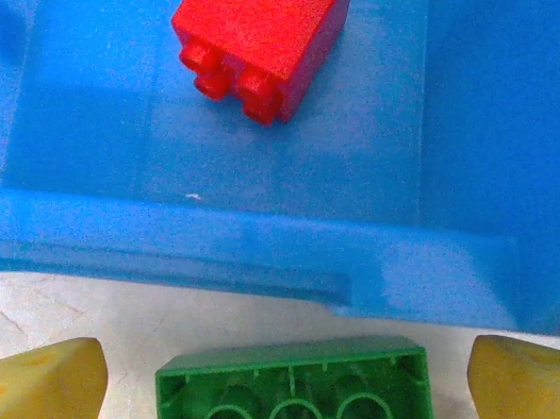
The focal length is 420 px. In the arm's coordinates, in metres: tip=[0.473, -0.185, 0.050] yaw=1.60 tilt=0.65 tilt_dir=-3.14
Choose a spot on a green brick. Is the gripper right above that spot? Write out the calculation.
Green brick: pixel (294, 403)
Where the gripper would land: (285, 355)
Error right in the image ≈ 0.003 m
Error up in the image ≈ -0.011 m
Image right, in the arm's axes = (cos(yaw), sin(yaw)) = (cos(1.60), sin(1.60)) = (-0.029, 1.000)
Image up, in the arm's axes = (-sin(yaw), cos(yaw)) = (-1.000, -0.029)
Move = error right × image right + error up × image up = 0.003 × (-0.029, 1.000) + (-0.011) × (-1.000, -0.029) = (0.011, 0.003) m
New position = tip + move = (0.473, -0.185) + (0.011, 0.003) = (0.484, -0.182) m
Distance to move = √(0.011² + 0.003²) = 0.011 m
Lined up (within 0.02 m)? 0.011 < 0.02, so yes
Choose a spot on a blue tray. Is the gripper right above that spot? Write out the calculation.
Blue tray: pixel (214, 249)
Where the gripper would land: (285, 355)
Error right in the image ≈ -0.012 m
Error up in the image ≈ 0.022 m
Image right, in the arm's axes = (cos(yaw), sin(yaw)) = (cos(1.60), sin(1.60)) = (-0.029, 1.000)
Image up, in the arm's axes = (-sin(yaw), cos(yaw)) = (-1.000, -0.029)
Move = error right × image right + error up × image up = -0.012 × (-0.029, 1.000) + 0.022 × (-1.000, -0.029) = (-0.022, -0.013) m
New position = tip + move = (0.473, -0.185) + (-0.022, -0.013) = (0.451, -0.198) m
Distance to move = √((-0.022)² + (-0.013)²) = 0.026 m
Lined up (within 0.02 m)? 0.026 ≥ 0.02, so no
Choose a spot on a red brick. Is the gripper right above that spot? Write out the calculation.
Red brick: pixel (266, 20)
Where the gripper would land: (285, 355)
Error right in the image ≈ -0.004 m
Error up in the image ≈ 0.076 m
Image right, in the arm's axes = (cos(yaw), sin(yaw)) = (cos(1.60), sin(1.60)) = (-0.029, 1.000)
Image up, in the arm's axes = (-sin(yaw), cos(yaw)) = (-1.000, -0.029)
Move = error right × image right + error up × image up = -0.004 × (-0.029, 1.000) + 0.076 × (-1.000, -0.029) = (-0.076, -0.006) m
New position = tip + move = (0.473, -0.185) + (-0.076, -0.006) = (0.397, -0.191) m
Distance to move = √((-0.076)² + (-0.006)²) = 0.076 m
Lined up (within 0.02 m)? 0.076 ≥ 0.02, so no
